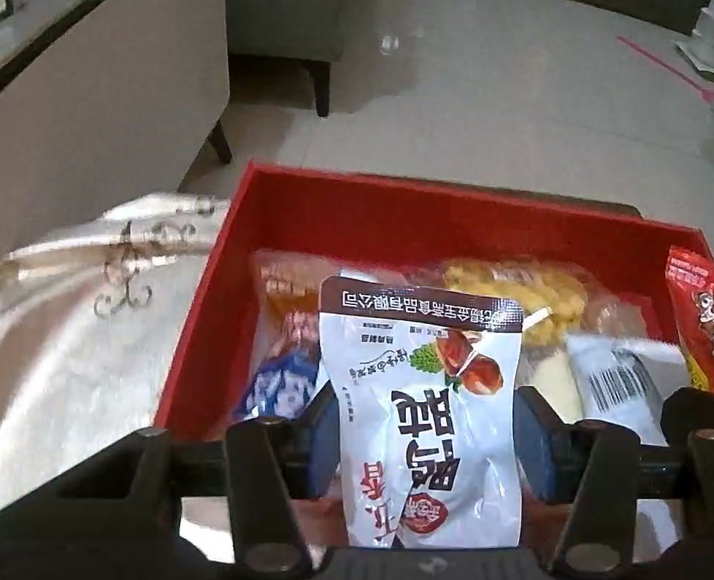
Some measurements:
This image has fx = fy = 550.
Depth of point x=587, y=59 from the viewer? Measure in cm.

117.8 centimetres

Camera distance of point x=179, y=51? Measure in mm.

532 millimetres

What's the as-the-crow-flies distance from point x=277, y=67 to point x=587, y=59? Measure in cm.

76.1 centimetres

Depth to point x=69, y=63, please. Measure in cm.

34.1 centimetres

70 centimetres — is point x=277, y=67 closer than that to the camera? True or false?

false

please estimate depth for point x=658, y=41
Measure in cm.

133.2 centimetres

